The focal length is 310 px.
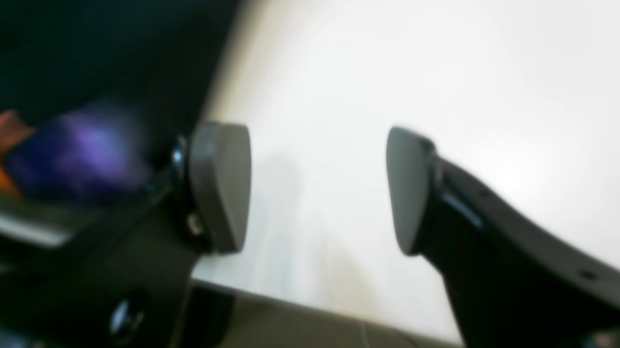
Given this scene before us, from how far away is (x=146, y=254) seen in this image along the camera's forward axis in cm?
7.1

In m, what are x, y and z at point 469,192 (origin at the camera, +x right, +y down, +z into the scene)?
(0.039, 0.004, 0.074)

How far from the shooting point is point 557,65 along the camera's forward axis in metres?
0.165

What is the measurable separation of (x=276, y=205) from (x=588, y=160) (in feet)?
0.567

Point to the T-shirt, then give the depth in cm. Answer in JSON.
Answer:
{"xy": [87, 35], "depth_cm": 18.4}

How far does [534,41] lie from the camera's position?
0.167 meters

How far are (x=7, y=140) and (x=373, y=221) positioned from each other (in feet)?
0.703

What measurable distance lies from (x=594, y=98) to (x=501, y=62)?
5.5 centimetres

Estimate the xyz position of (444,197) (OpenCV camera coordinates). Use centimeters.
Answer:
(3.5, 0.6, 7.8)

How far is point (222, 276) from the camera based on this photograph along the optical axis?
0.554 feet

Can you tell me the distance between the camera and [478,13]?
17.0 cm

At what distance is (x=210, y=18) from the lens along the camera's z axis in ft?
0.591

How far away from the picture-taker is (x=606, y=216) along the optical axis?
16.0 centimetres

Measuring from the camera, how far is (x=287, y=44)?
17.6cm

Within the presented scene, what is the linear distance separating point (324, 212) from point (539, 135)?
0.126 meters
